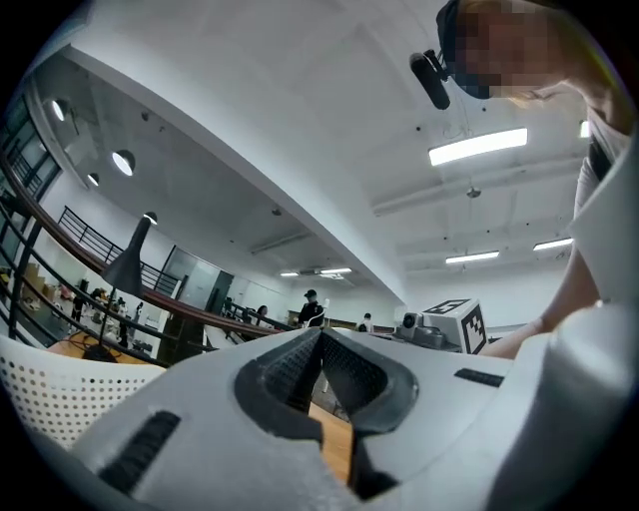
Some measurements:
**Which one is more in the foreground, the surface at (x=400, y=191) or the surface at (x=210, y=340)? Reply in plain English.**
The nearer one is the surface at (x=400, y=191).

**Which one is more in the foreground, the surface at (x=341, y=274) or the surface at (x=412, y=201)? Reply in plain English.**
The nearer one is the surface at (x=412, y=201).

**Which one is more in the foreground, the surface at (x=420, y=277) or the surface at (x=425, y=210)? Reply in plain English.**
The nearer one is the surface at (x=425, y=210).

**So how far away from us is the surface at (x=341, y=289) in this picture? Reply in plain English.**
Depth: 5.78 metres.

**Next, the distance between the surface at (x=425, y=210) and the surface at (x=341, y=274). Reply in plain English.**
3.30 metres or so.

